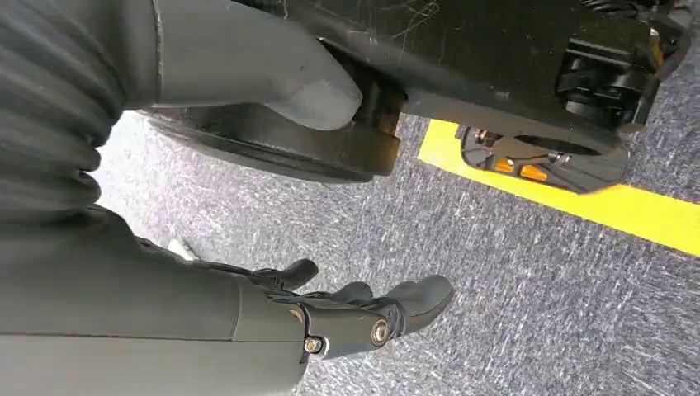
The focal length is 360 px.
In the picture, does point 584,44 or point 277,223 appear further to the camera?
point 277,223

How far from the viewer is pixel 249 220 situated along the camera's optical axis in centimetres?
119.3

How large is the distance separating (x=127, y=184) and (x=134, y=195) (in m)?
0.103

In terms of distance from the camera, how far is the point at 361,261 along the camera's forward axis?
0.849 m

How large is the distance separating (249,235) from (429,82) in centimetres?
110.2

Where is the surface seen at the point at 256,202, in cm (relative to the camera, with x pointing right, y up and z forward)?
(-31.0, -0.7, 117.8)

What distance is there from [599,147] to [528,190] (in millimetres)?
414

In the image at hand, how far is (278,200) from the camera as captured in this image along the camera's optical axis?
43.09 inches

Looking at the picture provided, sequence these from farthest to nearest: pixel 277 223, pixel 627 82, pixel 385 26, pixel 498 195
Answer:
pixel 277 223, pixel 498 195, pixel 627 82, pixel 385 26

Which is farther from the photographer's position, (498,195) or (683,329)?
(498,195)

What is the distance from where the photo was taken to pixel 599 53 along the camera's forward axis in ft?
0.624

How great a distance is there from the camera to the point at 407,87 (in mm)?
166

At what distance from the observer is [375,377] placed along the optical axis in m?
0.795

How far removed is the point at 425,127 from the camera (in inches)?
30.02

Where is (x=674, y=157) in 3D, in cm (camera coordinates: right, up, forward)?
(44.8, 5.9, 48.8)

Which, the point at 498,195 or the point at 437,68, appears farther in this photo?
the point at 498,195

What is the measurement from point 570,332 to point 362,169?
0.557 m

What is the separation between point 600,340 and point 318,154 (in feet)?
1.915

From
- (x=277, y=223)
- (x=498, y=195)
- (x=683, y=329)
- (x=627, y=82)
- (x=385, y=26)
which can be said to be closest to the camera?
(x=385, y=26)

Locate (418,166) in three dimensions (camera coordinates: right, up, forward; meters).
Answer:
(0.146, 0.073, 0.765)

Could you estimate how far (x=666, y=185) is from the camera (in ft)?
1.611

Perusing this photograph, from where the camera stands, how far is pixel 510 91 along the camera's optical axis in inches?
6.90

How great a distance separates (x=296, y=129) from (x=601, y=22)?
16.7 centimetres
